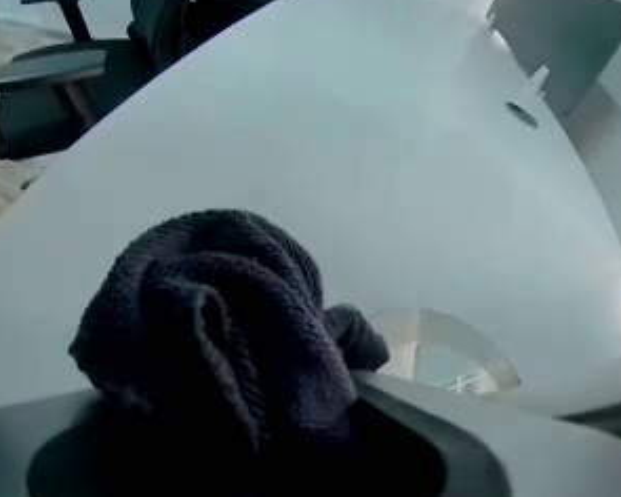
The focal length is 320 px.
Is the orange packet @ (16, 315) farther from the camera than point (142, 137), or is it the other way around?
There isn't an orange packet in this view.

